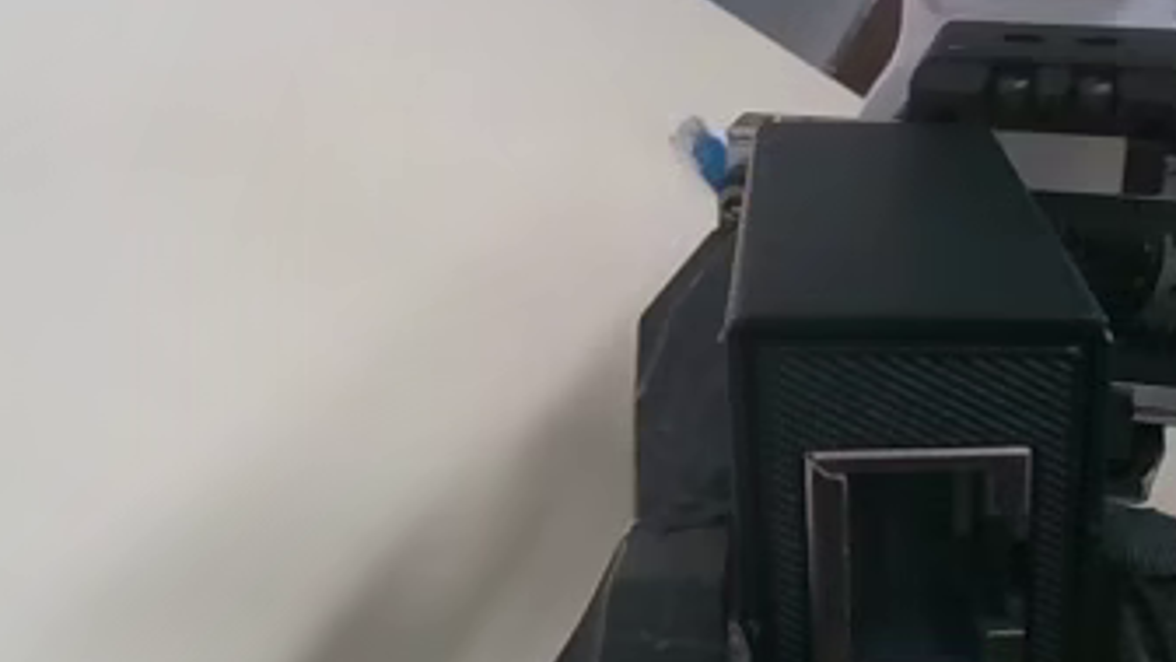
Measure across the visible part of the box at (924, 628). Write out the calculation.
Physical span: about 2.0 cm
Edges: (747, 628), (1086, 628)
Apparent span = 1086 - 747 = 339 px
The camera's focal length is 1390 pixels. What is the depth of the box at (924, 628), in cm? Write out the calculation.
Distance = focal length * physical span / apparent span = 1390 * 2.0 / 339 = 8.2 cm
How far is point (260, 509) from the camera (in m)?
0.29
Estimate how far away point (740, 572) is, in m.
0.08
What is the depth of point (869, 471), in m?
0.08
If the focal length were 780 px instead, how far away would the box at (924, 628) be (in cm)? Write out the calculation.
Distance = focal length * physical span / apparent span = 780 * 2.0 / 339 = 4.6 cm
